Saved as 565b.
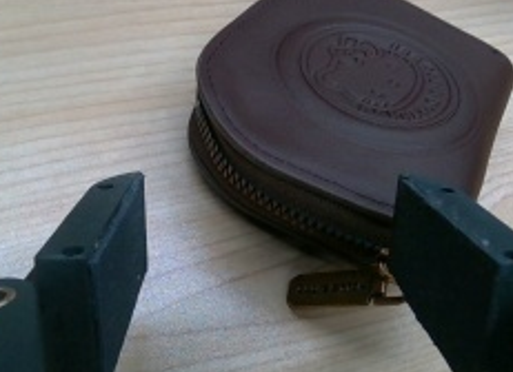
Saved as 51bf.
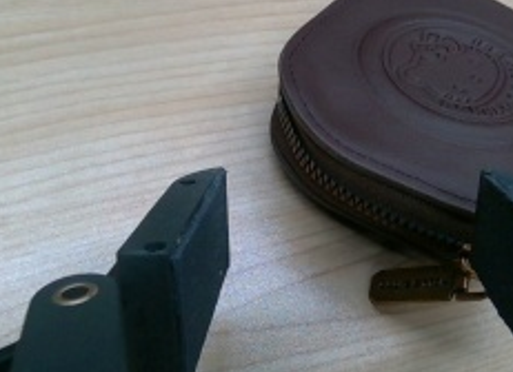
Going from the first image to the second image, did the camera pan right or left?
left
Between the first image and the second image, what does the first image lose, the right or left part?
left
